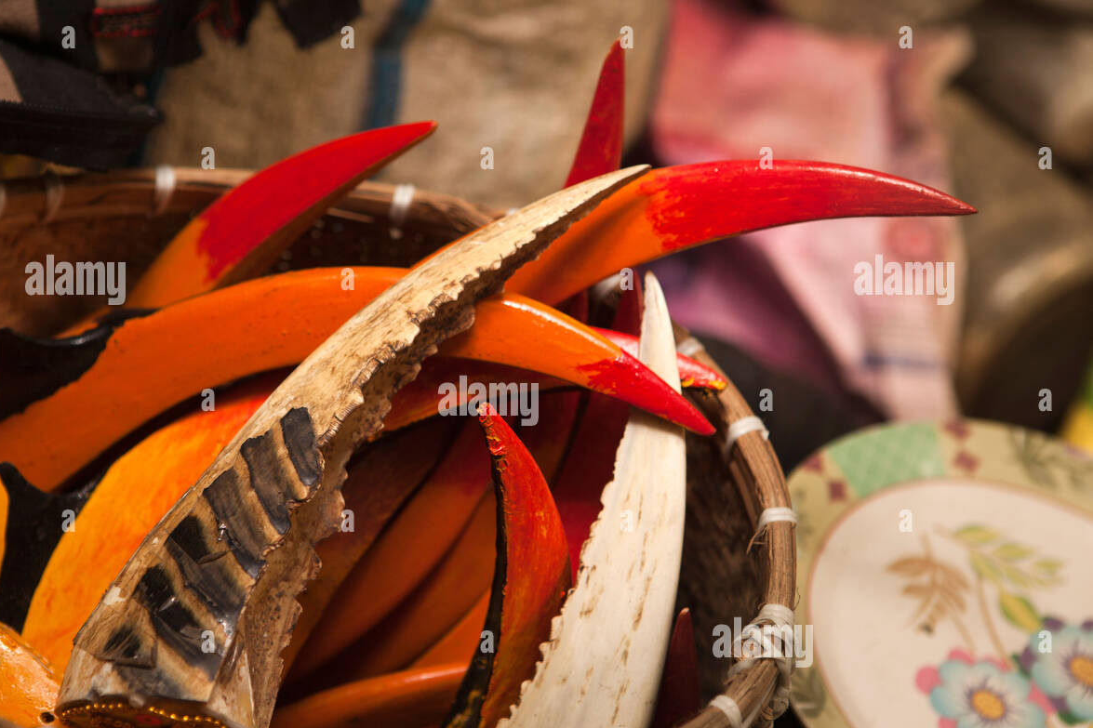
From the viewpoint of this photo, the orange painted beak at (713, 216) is 45.9 cm away.
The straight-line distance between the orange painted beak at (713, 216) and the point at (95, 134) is 21.3 cm.
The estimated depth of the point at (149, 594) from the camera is 39.6 cm.
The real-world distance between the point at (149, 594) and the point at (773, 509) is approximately 18.4 cm.
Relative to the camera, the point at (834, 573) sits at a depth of 51.5 cm.
